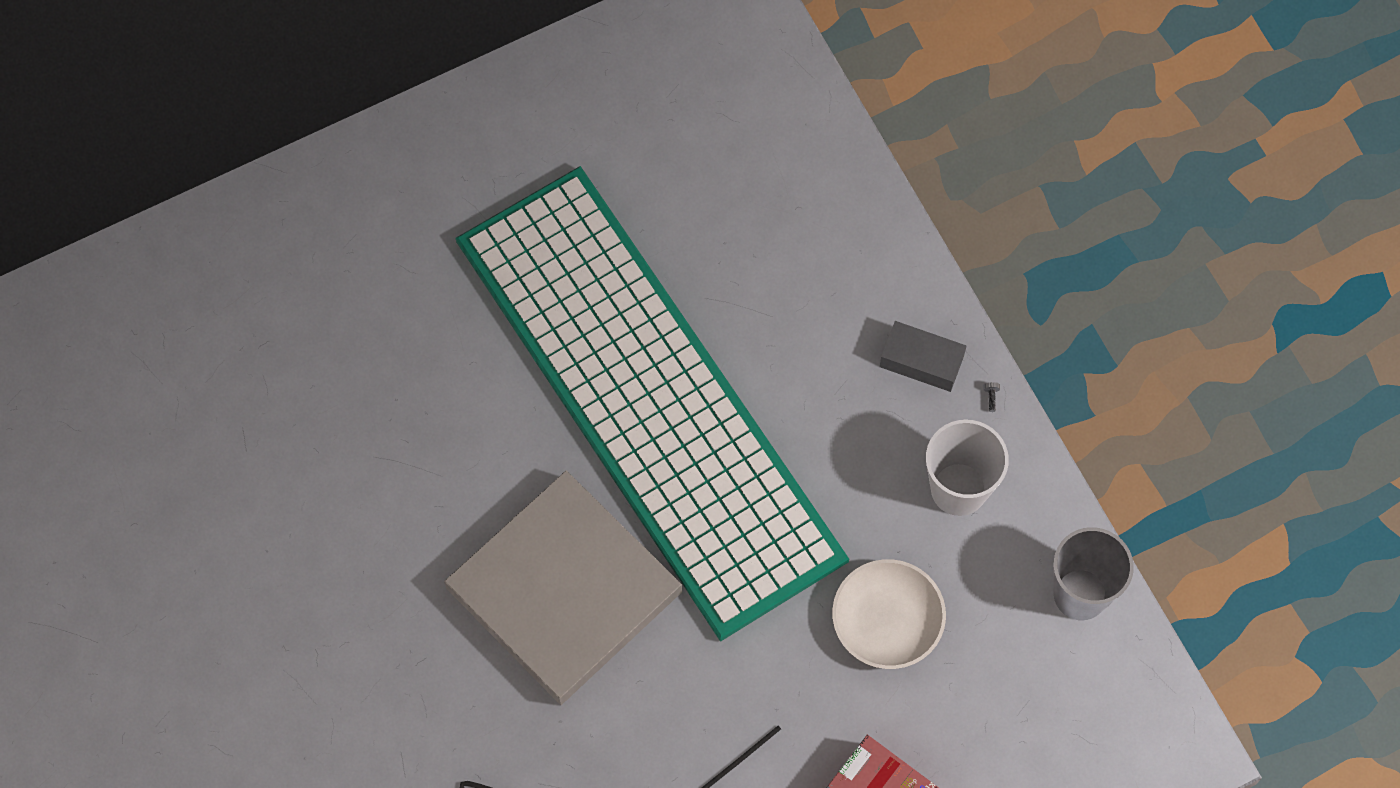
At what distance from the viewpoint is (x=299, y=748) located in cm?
236.1

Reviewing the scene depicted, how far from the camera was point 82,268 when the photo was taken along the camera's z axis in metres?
2.510

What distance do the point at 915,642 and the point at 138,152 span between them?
0.784m

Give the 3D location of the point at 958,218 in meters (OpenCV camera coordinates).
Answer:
(0.300, -0.203, 3.287)

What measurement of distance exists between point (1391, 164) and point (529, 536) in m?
1.374

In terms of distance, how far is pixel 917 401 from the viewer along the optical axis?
2.466 meters

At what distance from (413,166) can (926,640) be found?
62.9cm

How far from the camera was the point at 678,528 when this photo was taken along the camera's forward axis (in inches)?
94.84

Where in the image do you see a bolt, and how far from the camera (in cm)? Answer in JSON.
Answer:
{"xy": [992, 390], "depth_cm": 246.0}

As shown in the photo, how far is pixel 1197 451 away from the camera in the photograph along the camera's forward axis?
318.9 cm

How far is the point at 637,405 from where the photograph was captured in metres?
2.447

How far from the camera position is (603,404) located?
8.040 feet

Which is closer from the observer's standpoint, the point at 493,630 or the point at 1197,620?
the point at 493,630

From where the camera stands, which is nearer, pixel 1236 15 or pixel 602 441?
pixel 602 441

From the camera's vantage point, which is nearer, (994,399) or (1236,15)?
(994,399)

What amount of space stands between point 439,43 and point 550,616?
20.86 inches

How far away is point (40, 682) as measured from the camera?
238.1 cm

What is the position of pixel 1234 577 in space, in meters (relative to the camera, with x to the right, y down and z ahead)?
(0.592, 0.203, 3.139)

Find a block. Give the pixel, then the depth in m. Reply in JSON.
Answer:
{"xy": [922, 356], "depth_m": 2.453}
